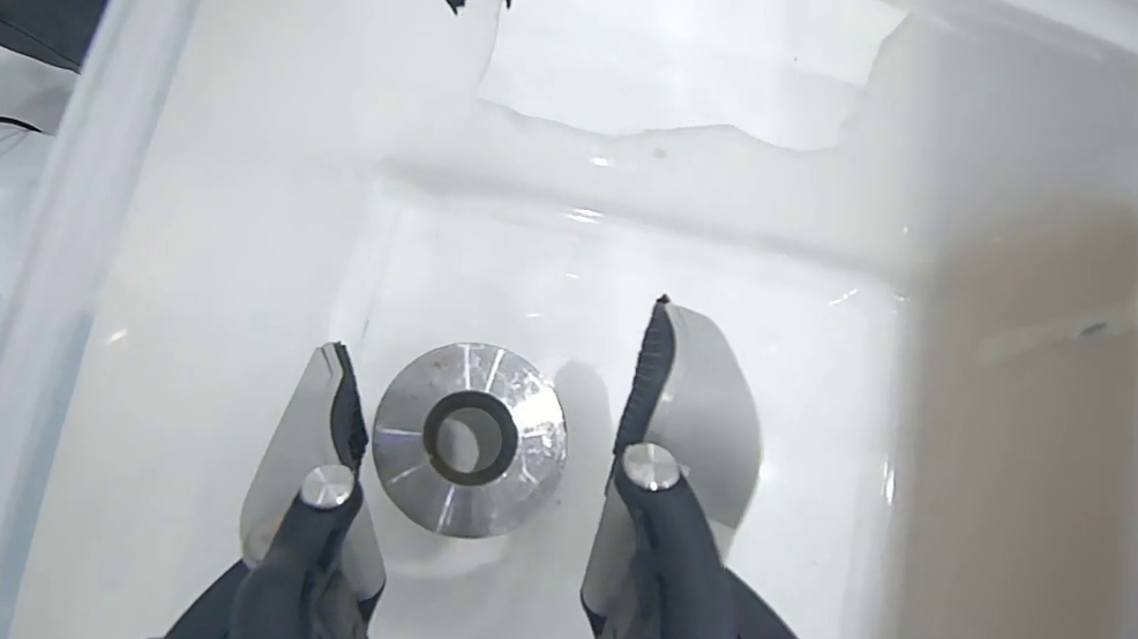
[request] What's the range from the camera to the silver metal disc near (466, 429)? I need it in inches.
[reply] 4.3 inches
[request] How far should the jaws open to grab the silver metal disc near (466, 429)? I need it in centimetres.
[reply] 3.8 centimetres
